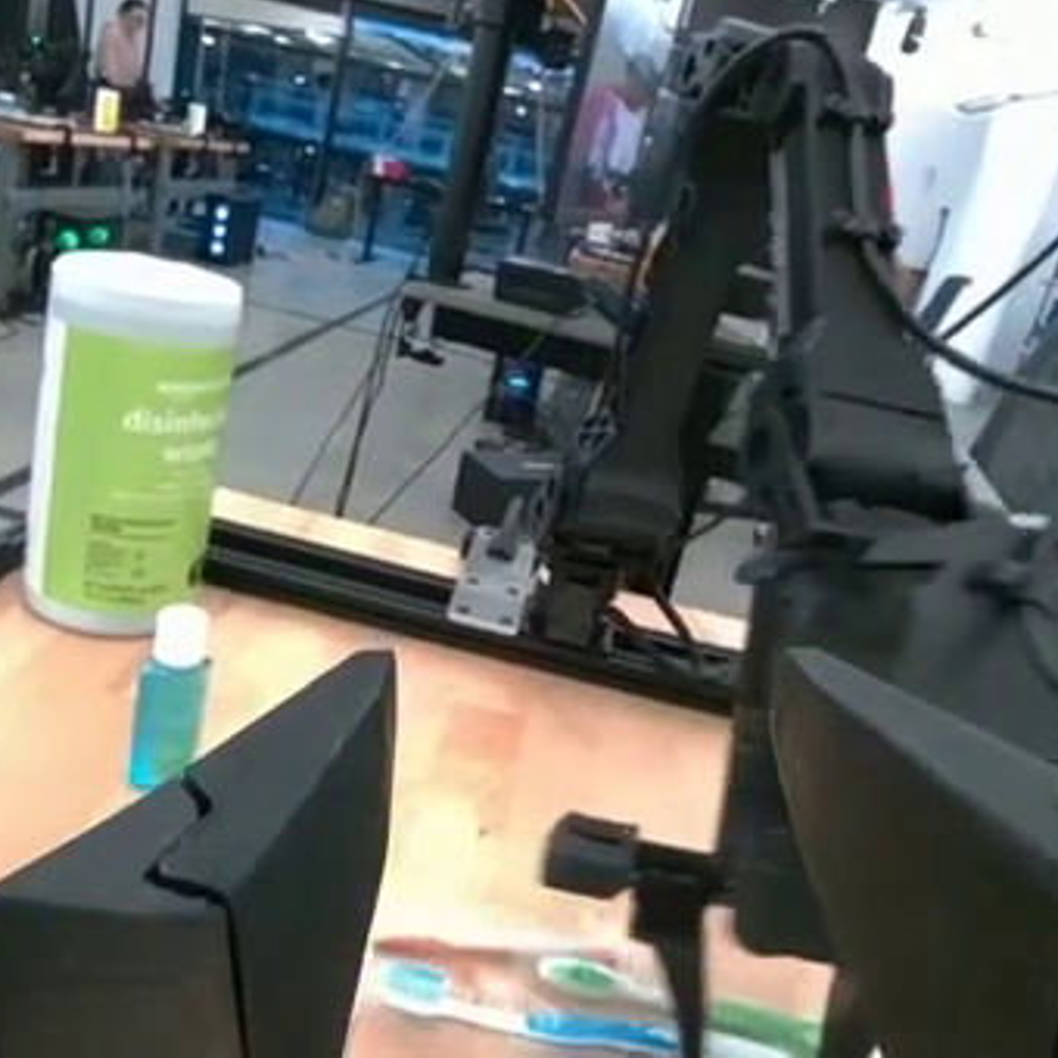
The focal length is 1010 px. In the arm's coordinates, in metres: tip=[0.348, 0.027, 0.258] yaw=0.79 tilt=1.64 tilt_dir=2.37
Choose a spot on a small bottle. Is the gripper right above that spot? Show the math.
Small bottle: pixel (172, 695)
Spot straight below the gripper: below the picture
Offset right in the picture ≈ -0.119 m
Offset up in the picture ≈ 0.324 m
Picture right, in the arm's axes = (cos(yaw), sin(yaw)) = (cos(0.79), sin(0.79)) = (0.704, 0.710)
Picture up, in the arm's axes = (-sin(yaw), cos(yaw)) = (-0.710, 0.704)
Move = offset right × picture right + offset up × picture up = -0.119 × (0.704, 0.710) + 0.324 × (-0.710, 0.704) = (-0.314, 0.144) m
Goal = tip + move = (0.348, 0.027) + (-0.314, 0.144) = (0.034, 0.171) m
Length of the move = √((-0.314)² + 0.144²) = 0.345 m
Lined up (within 0.02 m)? 0.345 ≥ 0.02, so no
